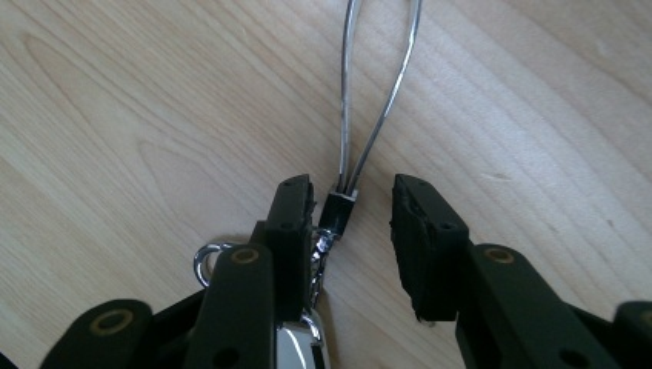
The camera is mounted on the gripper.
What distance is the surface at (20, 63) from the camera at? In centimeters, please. Approx. 12.7 centimeters.
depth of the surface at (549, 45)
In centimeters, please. Approx. 10.2 centimeters.
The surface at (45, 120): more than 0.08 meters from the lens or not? Yes.
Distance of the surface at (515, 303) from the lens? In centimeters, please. Approx. 5.7 centimeters.
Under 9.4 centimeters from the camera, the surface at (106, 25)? No.
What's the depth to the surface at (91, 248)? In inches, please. Approx. 5.4 inches.
